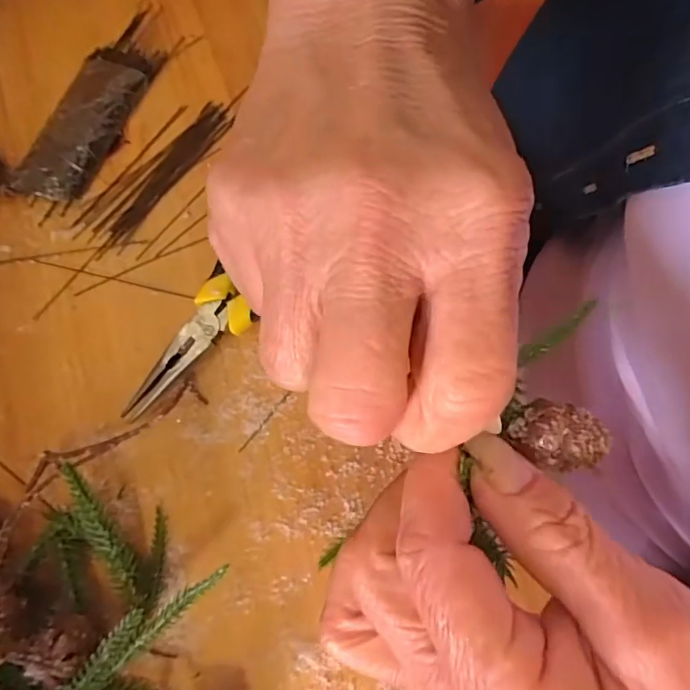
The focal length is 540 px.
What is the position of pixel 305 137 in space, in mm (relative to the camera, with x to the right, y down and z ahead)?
(-9, -48, 121)

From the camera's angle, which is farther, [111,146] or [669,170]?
[111,146]

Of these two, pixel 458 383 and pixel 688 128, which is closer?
pixel 458 383

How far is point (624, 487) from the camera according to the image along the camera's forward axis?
315mm

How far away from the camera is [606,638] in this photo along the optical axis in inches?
4.86

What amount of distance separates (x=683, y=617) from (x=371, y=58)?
0.489 feet

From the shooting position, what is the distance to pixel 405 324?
0.11 m

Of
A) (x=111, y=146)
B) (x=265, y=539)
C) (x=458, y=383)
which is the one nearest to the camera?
(x=458, y=383)

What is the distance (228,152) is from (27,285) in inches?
9.23

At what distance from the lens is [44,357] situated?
0.30 meters

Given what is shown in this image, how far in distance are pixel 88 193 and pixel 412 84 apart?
26.4cm

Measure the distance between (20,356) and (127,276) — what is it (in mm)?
71

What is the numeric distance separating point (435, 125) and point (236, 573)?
0.23 meters

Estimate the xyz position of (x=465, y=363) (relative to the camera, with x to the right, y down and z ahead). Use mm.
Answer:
(25, 4, 111)

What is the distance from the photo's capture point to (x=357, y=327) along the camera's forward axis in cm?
11.0

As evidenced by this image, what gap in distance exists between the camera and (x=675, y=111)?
0.633ft

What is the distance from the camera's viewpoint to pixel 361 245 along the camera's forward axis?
0.11 m

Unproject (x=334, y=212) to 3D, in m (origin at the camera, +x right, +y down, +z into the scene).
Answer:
(-0.002, -0.028, 0.114)

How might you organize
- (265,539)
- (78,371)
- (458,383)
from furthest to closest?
1. (78,371)
2. (265,539)
3. (458,383)

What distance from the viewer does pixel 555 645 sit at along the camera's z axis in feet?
0.41

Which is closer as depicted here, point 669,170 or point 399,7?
point 399,7

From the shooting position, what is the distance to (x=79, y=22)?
355mm

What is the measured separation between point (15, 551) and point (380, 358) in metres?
0.24
